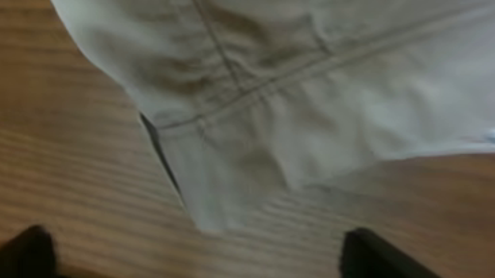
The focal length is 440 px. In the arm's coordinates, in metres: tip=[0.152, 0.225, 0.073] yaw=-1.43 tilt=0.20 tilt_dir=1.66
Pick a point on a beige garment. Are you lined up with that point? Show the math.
Beige garment: at (343, 6)
Where the gripper would land: (226, 145)
Error right in the image ~ 0.031 m
Error up in the image ~ 0.041 m
Image right, in the arm's axes = (cos(yaw), sin(yaw)) = (cos(-1.43), sin(-1.43)) = (0.140, -0.990)
Image up, in the arm's axes = (-sin(yaw), cos(yaw)) = (0.990, 0.140)
Move = error right * image right + error up * image up = 0.031 * (0.140, -0.990) + 0.041 * (0.990, 0.140) = (0.045, -0.025) m
Target = tip + move = (0.152, 0.225) + (0.045, -0.025) = (0.197, 0.200) m
Length of the move = sqrt(0.045**2 + (-0.025)**2) = 0.051 m
Lined up (within 0.02 m)? 0.051 >= 0.02, so no
